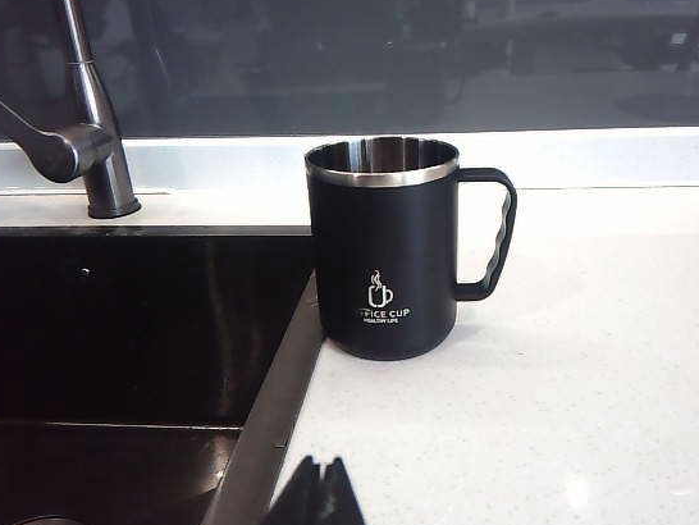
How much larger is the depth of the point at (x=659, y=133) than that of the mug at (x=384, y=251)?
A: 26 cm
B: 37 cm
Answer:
A
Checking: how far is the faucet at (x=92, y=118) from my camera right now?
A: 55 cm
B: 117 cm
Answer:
A
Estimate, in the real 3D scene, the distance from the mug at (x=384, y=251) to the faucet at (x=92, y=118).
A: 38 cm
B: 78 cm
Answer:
A
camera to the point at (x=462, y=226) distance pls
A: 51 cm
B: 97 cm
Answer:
A
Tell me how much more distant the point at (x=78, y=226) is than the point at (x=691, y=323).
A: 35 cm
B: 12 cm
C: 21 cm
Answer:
C
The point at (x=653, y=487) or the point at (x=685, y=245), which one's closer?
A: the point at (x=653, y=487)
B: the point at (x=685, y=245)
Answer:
A
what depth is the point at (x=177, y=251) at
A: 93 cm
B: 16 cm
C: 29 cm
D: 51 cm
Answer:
D
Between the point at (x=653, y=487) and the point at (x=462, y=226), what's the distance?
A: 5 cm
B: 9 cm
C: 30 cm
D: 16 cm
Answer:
C
